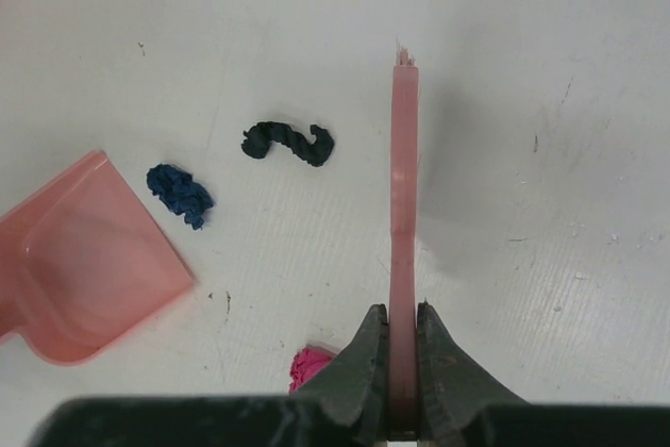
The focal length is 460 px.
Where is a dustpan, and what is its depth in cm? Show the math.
Pixel: (84, 268)
Endpoints: (2, 217), (96, 352)
Apparent size = sqrt((96 - 2)^2 + (352 - 217)^2) = 165 px
Actual size ≈ 14.6 cm
Distance from the camera = focal length * actual size / apparent size = 460 * 14.6 / 165 = 40.7 cm
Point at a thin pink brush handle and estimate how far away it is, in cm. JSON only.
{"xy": [400, 321], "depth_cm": 12.3}
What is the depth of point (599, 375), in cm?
32.4
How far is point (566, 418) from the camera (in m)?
0.03
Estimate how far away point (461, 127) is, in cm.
32.8
